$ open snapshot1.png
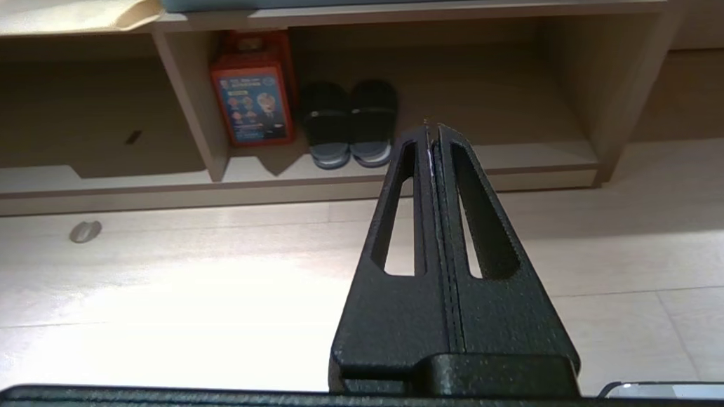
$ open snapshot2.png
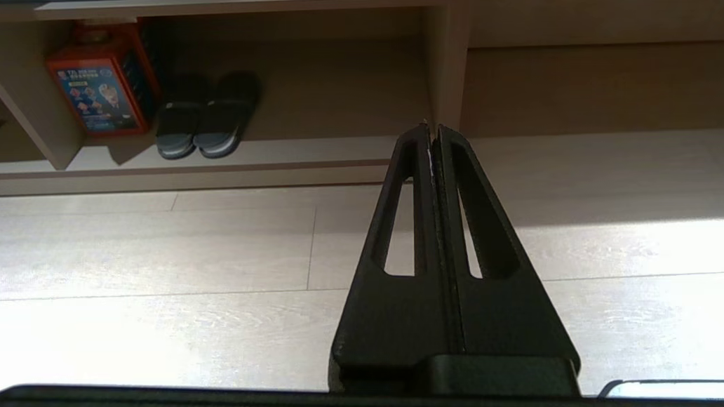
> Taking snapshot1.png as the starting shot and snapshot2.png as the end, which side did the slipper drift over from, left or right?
Right
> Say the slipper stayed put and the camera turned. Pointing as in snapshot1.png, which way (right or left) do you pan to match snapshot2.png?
Right
